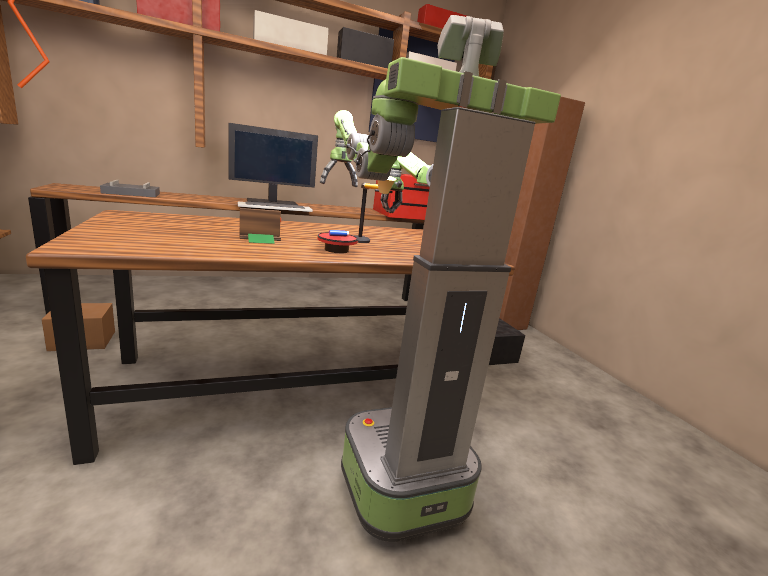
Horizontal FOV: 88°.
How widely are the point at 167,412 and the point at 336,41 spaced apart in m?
3.283

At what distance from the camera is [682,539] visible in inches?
60.98

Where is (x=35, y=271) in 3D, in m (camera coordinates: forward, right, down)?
(3.303, -2.917, -0.138)

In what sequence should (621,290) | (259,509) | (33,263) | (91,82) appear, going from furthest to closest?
(91,82)
(621,290)
(259,509)
(33,263)

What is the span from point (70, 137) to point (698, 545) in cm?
455.0

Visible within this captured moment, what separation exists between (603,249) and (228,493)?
2.812m

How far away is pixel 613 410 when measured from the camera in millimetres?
2390

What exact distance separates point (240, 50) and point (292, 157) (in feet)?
3.946

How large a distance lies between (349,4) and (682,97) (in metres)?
2.457

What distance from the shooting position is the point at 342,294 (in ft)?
12.375

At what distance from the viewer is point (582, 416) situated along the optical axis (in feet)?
7.503

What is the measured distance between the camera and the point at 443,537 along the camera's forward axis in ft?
4.685

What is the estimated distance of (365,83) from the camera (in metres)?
3.707

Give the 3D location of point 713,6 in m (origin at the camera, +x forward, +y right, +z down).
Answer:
(2.237, 1.868, -1.596)

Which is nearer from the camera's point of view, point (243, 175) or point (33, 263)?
point (33, 263)

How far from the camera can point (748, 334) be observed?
208.4 centimetres

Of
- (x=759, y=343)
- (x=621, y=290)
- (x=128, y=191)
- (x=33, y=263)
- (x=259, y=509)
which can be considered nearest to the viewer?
(x=33, y=263)

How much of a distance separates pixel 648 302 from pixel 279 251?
237.2 cm

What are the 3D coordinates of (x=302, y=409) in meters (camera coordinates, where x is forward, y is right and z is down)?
(2.030, -0.419, 0.625)

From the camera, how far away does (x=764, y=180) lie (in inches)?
79.62

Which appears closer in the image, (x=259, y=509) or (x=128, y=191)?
(x=259, y=509)

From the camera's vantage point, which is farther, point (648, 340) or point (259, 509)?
point (648, 340)

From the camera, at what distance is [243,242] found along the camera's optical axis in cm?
171.5
